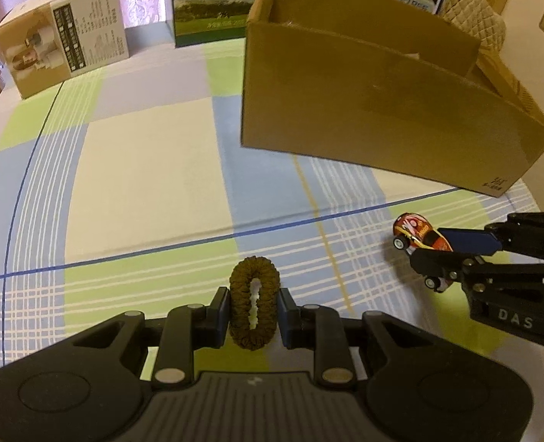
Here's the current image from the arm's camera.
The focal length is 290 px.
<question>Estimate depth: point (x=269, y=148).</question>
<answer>Roughly 26.8 centimeters from the viewpoint.</answer>
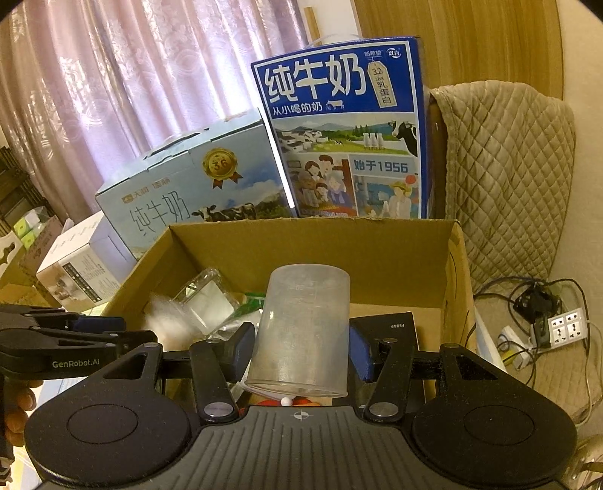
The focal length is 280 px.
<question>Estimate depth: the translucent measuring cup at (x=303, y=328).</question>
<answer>Roughly 12.8 centimeters from the viewpoint.</answer>
